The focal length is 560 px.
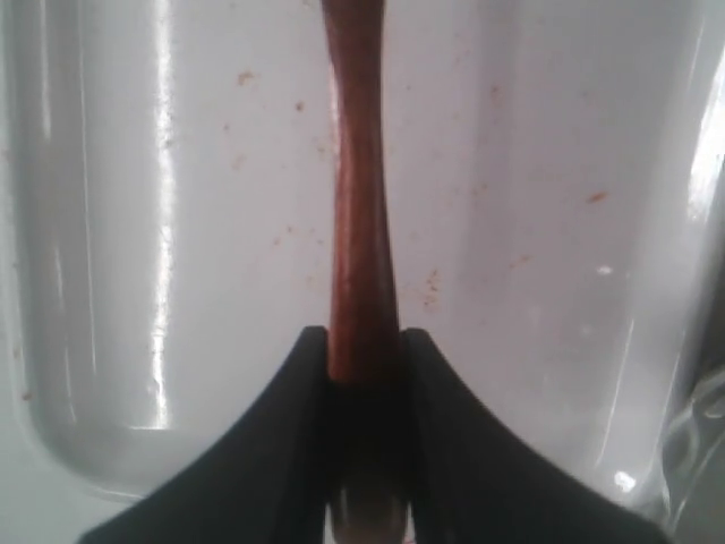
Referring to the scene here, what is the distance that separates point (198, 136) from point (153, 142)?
0.044ft

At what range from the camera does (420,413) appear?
8.5 cm

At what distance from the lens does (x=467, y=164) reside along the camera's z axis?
0.523 feet

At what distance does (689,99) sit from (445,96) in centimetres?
6.4

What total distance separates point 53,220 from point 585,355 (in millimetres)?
161

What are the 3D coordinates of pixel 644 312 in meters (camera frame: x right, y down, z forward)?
(0.080, 0.019, 0.159)

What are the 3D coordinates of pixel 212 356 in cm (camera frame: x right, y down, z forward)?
(-4.7, 3.5, 17.6)

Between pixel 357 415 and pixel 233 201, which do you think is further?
pixel 233 201

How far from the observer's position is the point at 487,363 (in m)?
0.168

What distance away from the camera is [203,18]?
0.158 meters

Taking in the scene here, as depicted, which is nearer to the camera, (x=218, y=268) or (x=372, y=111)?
(x=372, y=111)

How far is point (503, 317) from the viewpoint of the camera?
0.540ft

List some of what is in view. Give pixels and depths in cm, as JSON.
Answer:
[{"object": "spoon", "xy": [361, 204], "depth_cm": 9.7}, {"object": "white tray", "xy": [136, 282], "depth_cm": 17.2}]

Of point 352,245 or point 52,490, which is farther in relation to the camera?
point 52,490

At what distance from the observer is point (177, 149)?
0.164 m

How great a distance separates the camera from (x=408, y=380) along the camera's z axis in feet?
0.316

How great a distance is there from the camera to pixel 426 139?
15.8 cm

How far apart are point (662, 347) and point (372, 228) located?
0.107 metres
